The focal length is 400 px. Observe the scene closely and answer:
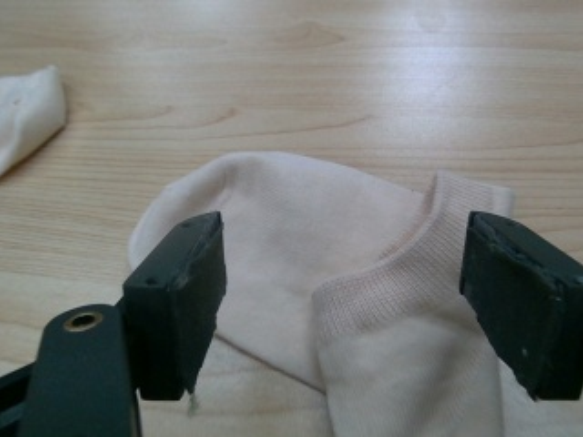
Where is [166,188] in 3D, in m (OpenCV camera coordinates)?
(-0.051, -0.012, 0.167)

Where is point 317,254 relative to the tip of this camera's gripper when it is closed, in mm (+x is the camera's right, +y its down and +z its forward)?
(-5, 6, 31)

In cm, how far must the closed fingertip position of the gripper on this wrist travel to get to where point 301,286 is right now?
3.2

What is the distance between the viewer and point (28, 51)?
247 millimetres

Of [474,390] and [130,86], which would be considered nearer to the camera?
[474,390]

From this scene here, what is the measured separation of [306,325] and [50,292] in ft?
0.31

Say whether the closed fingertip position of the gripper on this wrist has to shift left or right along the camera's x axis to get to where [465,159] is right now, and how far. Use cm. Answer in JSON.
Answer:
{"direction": "right", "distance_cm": 5.7}

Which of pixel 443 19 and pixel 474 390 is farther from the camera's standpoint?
pixel 443 19

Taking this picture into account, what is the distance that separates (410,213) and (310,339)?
0.194 ft

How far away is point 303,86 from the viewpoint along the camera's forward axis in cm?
19.7

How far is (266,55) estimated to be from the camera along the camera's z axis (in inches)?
8.47

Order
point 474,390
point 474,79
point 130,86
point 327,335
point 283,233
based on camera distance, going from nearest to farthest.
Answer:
1. point 474,390
2. point 327,335
3. point 283,233
4. point 474,79
5. point 130,86

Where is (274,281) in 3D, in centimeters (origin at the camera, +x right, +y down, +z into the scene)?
(-0.6, 2.2, 13.9)

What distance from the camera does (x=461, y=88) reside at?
18.3 centimetres

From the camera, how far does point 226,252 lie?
14.8 centimetres

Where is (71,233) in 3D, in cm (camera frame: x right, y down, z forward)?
(-8.8, 0.6, 16.3)

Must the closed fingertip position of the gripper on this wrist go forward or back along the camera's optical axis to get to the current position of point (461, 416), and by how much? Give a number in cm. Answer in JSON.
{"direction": "back", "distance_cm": 2.1}

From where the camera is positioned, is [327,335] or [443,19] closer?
[327,335]

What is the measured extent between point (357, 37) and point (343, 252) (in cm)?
13.5

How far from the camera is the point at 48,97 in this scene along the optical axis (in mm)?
195

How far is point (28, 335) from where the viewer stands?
0.14m

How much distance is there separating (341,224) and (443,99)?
8.4 centimetres

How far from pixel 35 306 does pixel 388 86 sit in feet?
0.57

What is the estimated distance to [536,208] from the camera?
14.2 centimetres

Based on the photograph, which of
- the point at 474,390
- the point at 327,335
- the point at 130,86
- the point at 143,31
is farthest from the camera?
the point at 143,31

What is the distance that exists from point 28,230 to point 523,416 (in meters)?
0.19

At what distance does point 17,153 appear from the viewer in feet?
0.61
